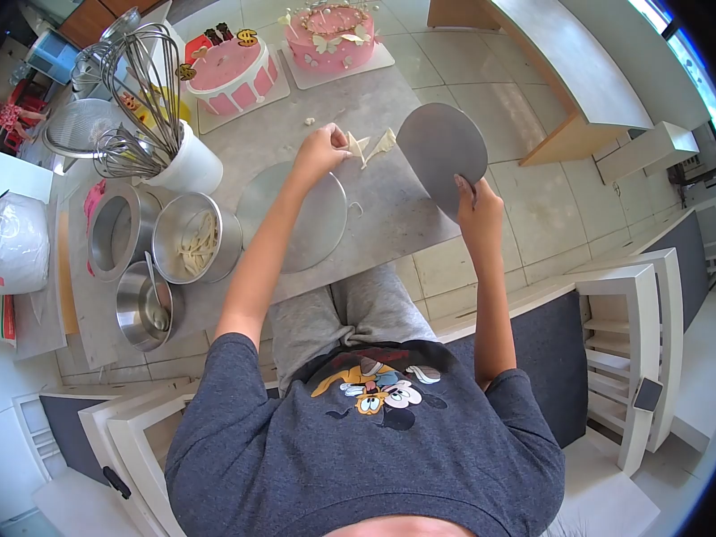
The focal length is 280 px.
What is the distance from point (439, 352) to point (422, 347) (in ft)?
0.123

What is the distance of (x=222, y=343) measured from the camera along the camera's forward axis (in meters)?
0.264

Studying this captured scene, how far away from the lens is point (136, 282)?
0.399 meters

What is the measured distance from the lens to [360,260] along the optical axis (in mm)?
432

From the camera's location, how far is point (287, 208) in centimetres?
33.1

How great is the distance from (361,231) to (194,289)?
1.033 feet

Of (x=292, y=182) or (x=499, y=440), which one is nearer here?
(x=499, y=440)

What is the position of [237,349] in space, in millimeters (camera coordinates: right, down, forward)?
(-128, 87, 266)

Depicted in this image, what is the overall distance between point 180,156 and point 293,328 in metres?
0.332

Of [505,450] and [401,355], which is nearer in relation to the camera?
[505,450]

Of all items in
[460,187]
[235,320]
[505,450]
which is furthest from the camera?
[460,187]

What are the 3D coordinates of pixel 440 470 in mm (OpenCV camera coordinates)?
(65, 148, 157)

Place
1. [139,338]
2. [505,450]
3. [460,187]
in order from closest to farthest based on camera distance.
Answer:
[505,450]
[460,187]
[139,338]

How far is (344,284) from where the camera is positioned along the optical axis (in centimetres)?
52.2

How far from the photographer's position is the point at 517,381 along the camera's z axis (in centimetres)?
27.6

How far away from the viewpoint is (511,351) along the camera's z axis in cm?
34.3

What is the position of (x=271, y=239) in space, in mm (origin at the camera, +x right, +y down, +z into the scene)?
(-105, -37, 324)

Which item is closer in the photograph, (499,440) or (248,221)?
(499,440)

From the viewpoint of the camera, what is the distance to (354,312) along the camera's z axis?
506 millimetres

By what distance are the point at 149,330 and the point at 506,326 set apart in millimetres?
615

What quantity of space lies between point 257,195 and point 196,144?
14.4cm

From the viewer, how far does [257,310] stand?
0.328 meters

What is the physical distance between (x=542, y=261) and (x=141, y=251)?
3.918 ft
